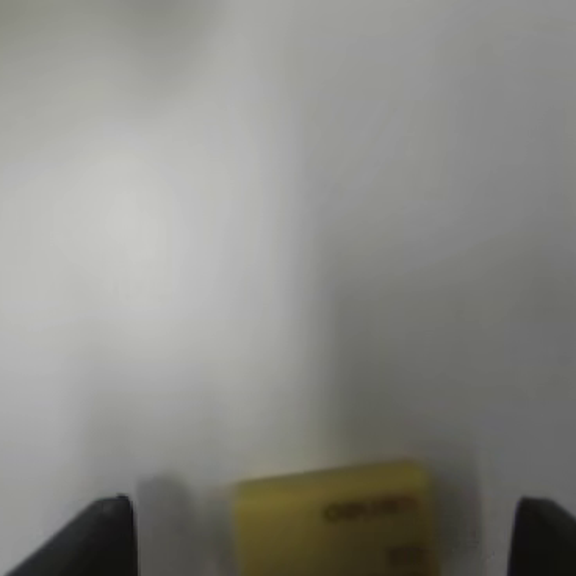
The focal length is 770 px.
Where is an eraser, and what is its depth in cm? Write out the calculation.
Location: (338, 537)
Edge pixels: (235, 555), (435, 527)
Apparent size = √((435 - 235)² + (555 - 527)²) = 202 px
Physical size ≈ 3.2 cm
Depth = focal length · physical size / apparent size = 770 · 3.2 / 202 = 12.2 cm
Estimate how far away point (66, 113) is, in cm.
12.4
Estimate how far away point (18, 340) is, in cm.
12.9
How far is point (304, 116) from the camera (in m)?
0.124
